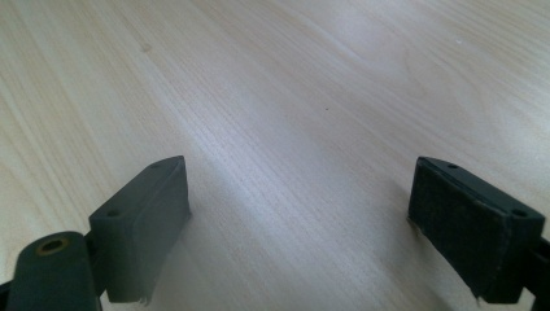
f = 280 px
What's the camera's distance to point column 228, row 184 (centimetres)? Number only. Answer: 10.7
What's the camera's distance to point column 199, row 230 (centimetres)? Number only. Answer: 9.9
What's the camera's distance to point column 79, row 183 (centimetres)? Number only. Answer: 10.7
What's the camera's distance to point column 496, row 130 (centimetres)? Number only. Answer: 11.9
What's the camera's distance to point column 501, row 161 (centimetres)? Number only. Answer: 11.2
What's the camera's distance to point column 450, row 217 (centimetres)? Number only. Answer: 7.3
